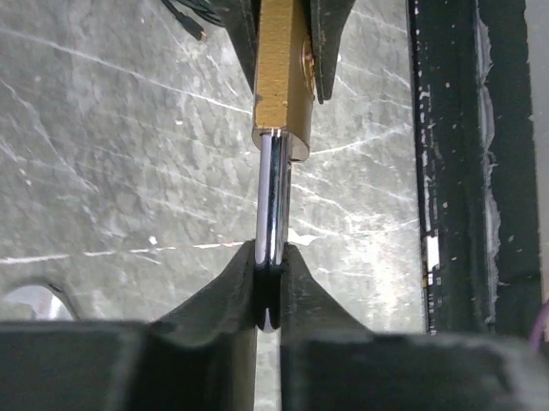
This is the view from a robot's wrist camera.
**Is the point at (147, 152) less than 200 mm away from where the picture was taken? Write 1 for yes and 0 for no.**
0

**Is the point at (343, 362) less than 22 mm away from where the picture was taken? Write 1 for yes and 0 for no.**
0

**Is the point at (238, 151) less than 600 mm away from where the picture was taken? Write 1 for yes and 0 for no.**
1

